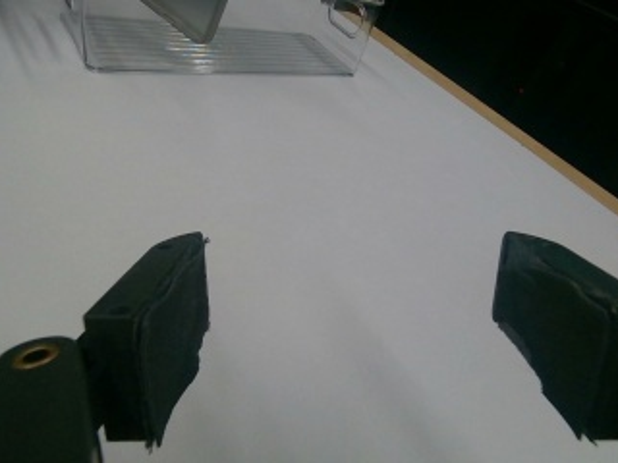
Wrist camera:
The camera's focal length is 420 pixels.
### How far does the point at (74, 211) lie from the point of view of this shot?
a) 8.0 inches
b) 3.8 inches
c) 17.1 inches
a

### Distance of the point at (329, 421) from camera < 3 inches?
a) Yes
b) No
b

### Are the camera and the point at (145, 49) separated by more than 6.3 inches?
a) Yes
b) No
a

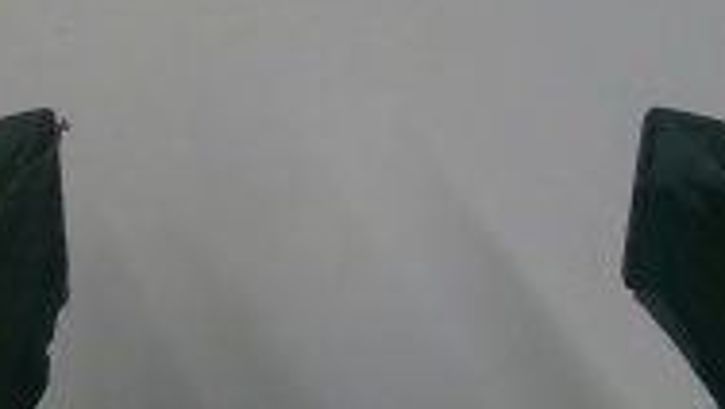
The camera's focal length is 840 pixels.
### How far does the point at (669, 221) lie from the point of view of this shot?
a) 1.3 inches
b) 0.8 inches
c) 3.8 inches
d) 2.2 inches
c

### Distance of the point at (537, 75) from camera < 3 inches?
a) Yes
b) No
b

### Are the camera and the point at (611, 364) separated by more than 3.4 inches?
a) Yes
b) No
a

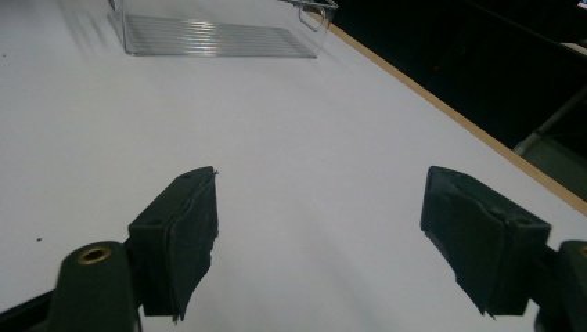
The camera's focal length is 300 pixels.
### How far does the point at (277, 179) lie from the point of view of this shot?
a) 19.2 inches
b) 9.1 inches
b

### Distance of the point at (115, 269) from camera < 0.9 inches?
a) No
b) Yes
a

### Are the camera and the point at (100, 39) separated by more than 5 inches?
a) No
b) Yes
b

